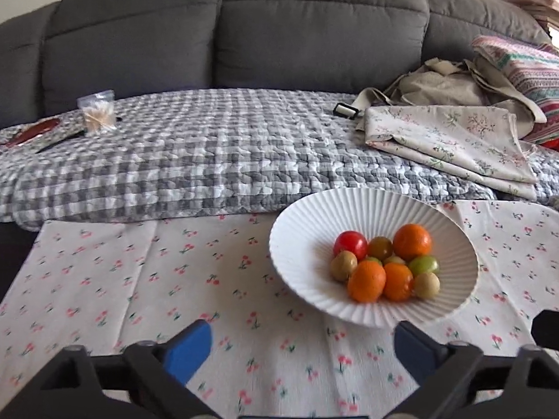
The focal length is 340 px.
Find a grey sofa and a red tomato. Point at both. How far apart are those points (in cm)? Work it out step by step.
Grey sofa: pixel (226, 34), depth: about 77.2 cm
Red tomato: pixel (350, 243), depth: about 33.7 cm
Offset in the image plane: about 63.3 cm
Depth offset = 77.2 - 33.7 = 43.5 cm
Distance = sqrt(offset in the image plane^2 + depth offset^2) = sqrt(63.3^2 + 43.5^2) = 76.8 cm
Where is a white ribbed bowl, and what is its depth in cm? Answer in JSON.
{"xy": [307, 232], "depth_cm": 36.6}
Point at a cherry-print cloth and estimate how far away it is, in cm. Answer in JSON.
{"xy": [127, 286], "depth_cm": 32.5}
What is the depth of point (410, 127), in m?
0.56
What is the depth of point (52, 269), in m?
0.34
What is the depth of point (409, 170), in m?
0.46
